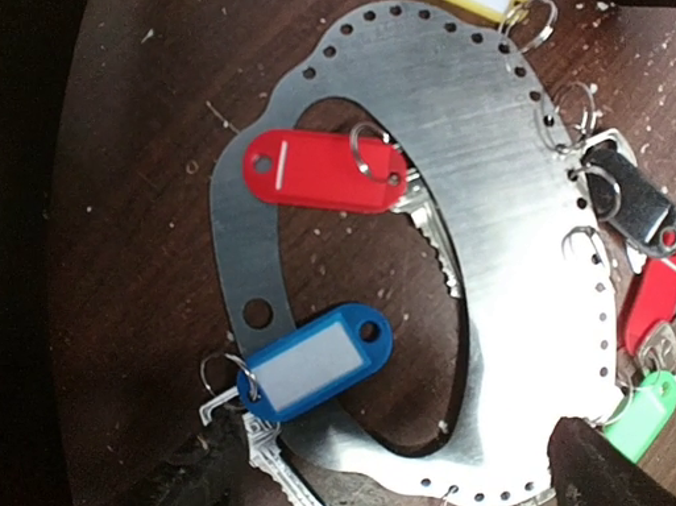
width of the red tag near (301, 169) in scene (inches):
0.9
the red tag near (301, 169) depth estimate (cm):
12.5
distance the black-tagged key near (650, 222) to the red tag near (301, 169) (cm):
11.8
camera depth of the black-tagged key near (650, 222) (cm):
13.8
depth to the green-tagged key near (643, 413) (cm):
13.3
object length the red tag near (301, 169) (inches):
1.9
